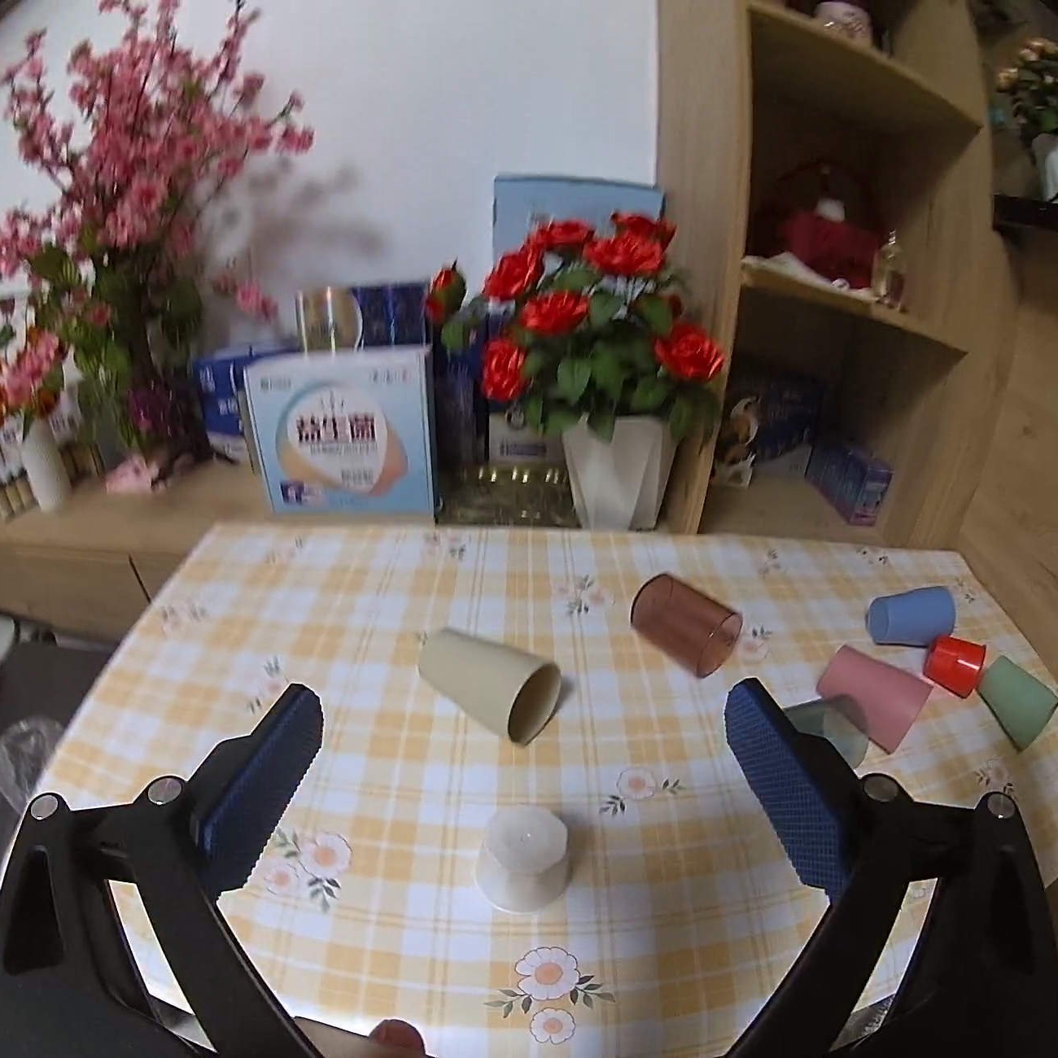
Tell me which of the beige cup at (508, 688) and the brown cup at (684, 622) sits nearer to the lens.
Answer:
beige cup
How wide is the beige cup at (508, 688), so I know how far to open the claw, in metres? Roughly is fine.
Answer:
0.06
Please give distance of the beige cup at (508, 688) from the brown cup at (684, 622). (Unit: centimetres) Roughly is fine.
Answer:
18
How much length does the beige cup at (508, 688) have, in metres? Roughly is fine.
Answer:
0.12
